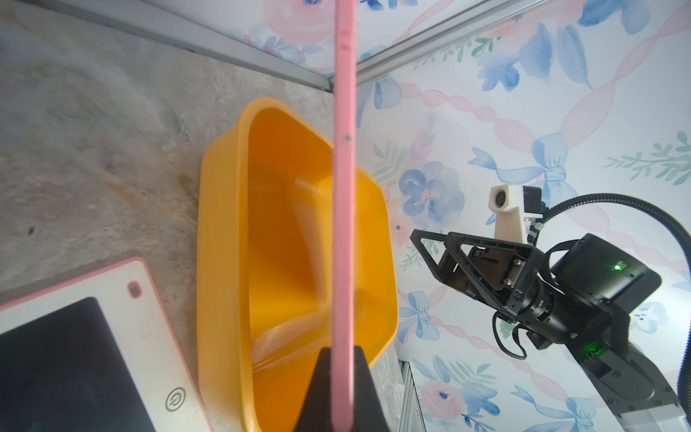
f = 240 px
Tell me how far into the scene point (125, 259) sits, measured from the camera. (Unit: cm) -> 15.4cm
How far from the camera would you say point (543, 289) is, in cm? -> 27.3cm
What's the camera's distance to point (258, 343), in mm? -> 232mm
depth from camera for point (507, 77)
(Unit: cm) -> 45.0cm
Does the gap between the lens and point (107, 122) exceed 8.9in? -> no
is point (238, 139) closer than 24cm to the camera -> yes
